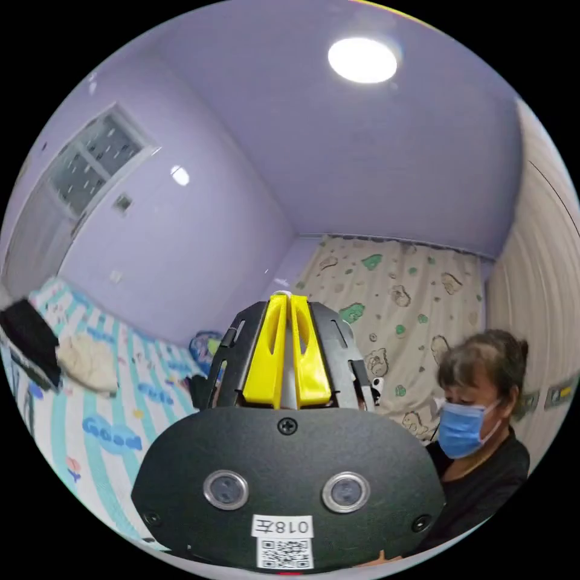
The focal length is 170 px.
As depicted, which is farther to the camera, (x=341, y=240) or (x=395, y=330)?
(x=341, y=240)

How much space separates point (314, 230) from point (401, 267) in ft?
5.084

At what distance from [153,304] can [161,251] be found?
1.869 feet

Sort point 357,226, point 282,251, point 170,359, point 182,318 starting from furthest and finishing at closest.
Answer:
point 282,251 → point 357,226 → point 182,318 → point 170,359

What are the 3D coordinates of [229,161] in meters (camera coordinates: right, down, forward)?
(-0.842, -1.815, 1.785)

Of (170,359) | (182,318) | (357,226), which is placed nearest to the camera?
(170,359)

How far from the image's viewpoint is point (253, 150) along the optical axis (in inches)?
73.42

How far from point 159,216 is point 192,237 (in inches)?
18.16

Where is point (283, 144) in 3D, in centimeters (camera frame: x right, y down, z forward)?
(-10.5, -190.7, 164.2)

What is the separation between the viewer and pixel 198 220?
1.705 metres

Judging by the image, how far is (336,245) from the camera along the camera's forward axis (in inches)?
95.51

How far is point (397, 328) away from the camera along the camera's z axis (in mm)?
1498

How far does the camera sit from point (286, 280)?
2.606 m

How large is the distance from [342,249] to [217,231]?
1723mm

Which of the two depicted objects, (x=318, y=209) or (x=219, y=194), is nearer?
(x=219, y=194)

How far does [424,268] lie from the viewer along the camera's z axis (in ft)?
5.403

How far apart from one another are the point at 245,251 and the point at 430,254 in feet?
8.161

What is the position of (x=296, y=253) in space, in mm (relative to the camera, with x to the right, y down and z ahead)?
(75, -706, 2824)

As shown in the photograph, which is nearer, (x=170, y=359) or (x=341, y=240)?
(x=170, y=359)

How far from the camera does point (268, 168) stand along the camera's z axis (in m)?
2.069

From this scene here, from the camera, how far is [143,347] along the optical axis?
1.141m

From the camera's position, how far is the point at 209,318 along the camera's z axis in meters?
2.066

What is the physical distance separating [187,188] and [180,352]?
1.897 metres
